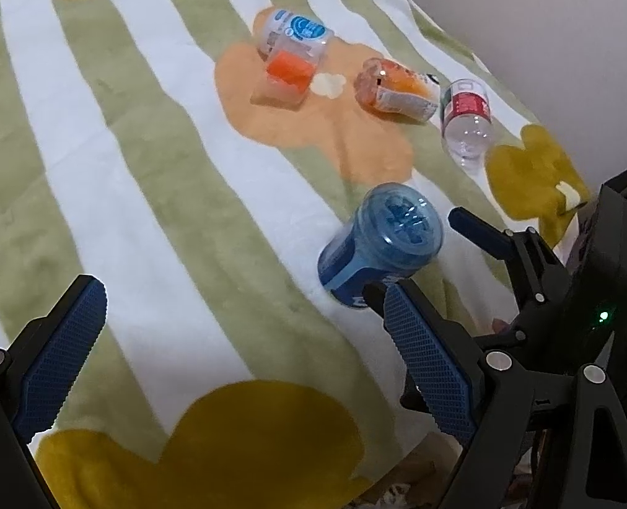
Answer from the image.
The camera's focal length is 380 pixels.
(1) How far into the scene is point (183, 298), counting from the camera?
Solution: Roughly 24.2 cm.
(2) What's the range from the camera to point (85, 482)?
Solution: That's 16.6 cm.
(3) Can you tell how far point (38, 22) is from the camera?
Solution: Roughly 27.6 cm from the viewpoint.
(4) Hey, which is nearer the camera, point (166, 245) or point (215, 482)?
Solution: Point (215, 482), I think.
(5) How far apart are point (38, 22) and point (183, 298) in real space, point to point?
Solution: Roughly 34.4 cm.
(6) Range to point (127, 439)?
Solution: Depth: 19.2 cm.
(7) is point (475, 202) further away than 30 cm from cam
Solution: Yes.
